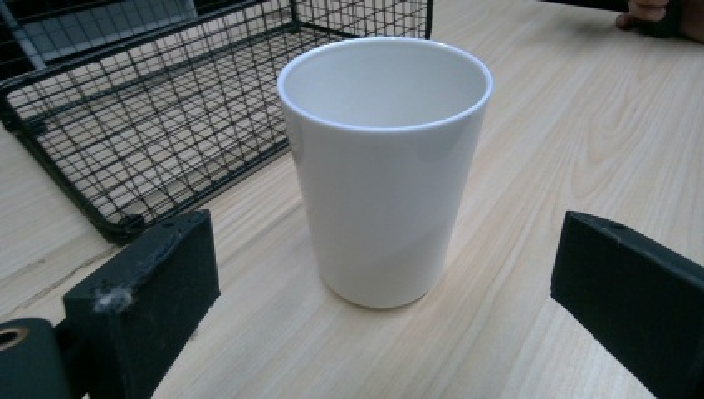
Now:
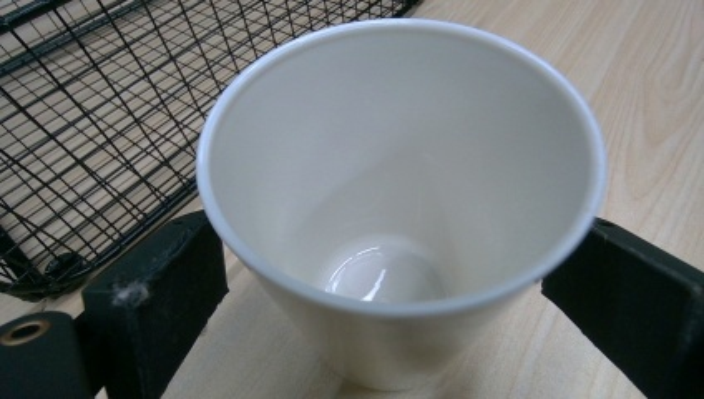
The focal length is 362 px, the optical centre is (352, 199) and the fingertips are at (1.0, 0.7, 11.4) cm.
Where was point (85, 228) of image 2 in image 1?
[148, 196]
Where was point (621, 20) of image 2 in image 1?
[574, 83]
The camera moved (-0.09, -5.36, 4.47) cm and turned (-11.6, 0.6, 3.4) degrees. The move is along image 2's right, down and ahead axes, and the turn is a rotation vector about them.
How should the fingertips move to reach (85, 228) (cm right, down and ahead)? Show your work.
Match in image 1: (148, 196)
Lens distortion: small
With the camera's turn undone = (148, 196) rotated by (11.6, -0.6, -3.4) degrees = (137, 134)
Parallax in y = 134 - 228 = -94 px
Pixels from centre = 134 - 199 = -65 px
Depth = (focal length × move down - pixels from centre × move ahead) / parallax = (362 × (-5.36) - (-65) × 4.47) / (-94) = (-1940.32 - (-290.55)) / (-94) = -1649.77 / (-94) = 17.6 cm
Right of the camera = (x - centre x) × depth / focal length = (85 - 352) × 17.6 / 362 = -13.0 cm
Down from the camera = (y - centre y) × depth / focal length = (228 - 199) × 17.6 / 362 = 1.4 cm
Offset = (right, down, depth) - fingertips = (-13.0, 1.4, 17.6) - (1.0, 0.7, 11.4) = (-14.0, 0.7, 6.2) cm
Between the fingers? no
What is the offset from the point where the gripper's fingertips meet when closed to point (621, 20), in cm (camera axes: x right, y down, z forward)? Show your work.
Match in image 1: (574, 83)
Lens distortion: small
With the camera's turn undone = (574, 83) rotated by (11.6, -0.6, -3.4) degrees = (580, -18)
Parallax in x = 580 - 621 = -41 px
Pixels from centre = 580 - 352 = 228 px
Depth = (focal length × move right - pixels from centre × move ahead) / parallax = (362 × (-0.09) - 228 × 4.47) / (-41) = (-32.58 - 1019.16) / (-41) = -1051.74 / (-41) = 25.7 cm
Right of the camera ≈ 19.4 cm
Down from the camera ≈ -12.9 cm
Offset = (right, down, depth) - fingertips = (19.4, -12.9, 25.7) - (1.0, 0.7, 11.4) = (18.4, -13.6, 14.3) cm
Between the fingers? no
